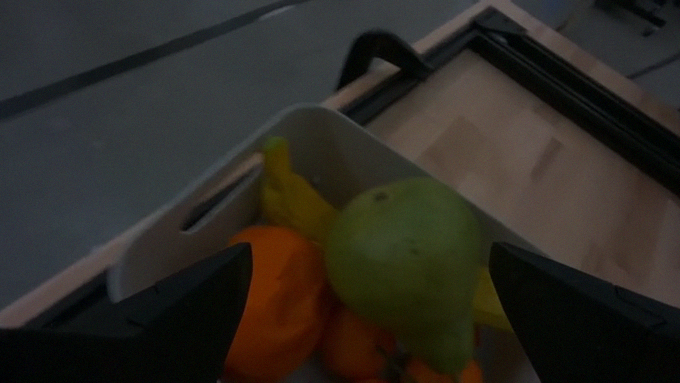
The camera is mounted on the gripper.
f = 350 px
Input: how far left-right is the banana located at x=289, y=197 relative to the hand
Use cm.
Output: left by 4.0 centimetres
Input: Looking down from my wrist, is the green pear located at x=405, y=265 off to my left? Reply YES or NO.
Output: NO
